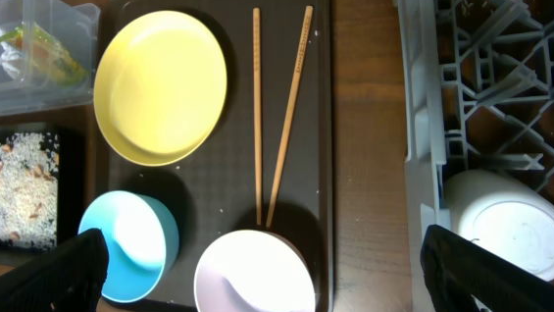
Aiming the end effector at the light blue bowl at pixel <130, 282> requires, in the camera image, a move down.
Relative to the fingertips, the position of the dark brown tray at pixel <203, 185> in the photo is higher.
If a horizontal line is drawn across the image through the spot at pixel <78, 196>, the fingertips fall below it.
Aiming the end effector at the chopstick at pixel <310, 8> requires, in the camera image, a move up.
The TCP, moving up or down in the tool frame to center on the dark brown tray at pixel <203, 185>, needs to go 13.1 centimeters down.
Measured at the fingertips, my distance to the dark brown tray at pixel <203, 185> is 28.1 centimeters.
